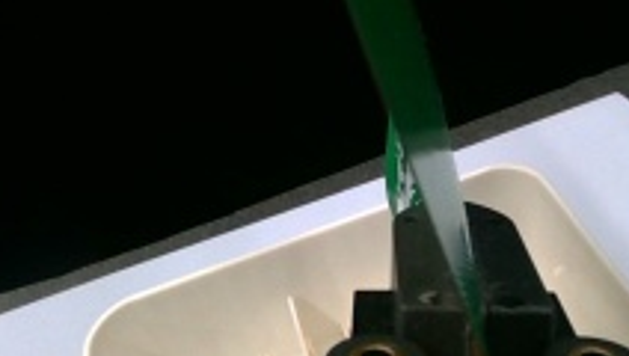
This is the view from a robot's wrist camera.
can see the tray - Yes
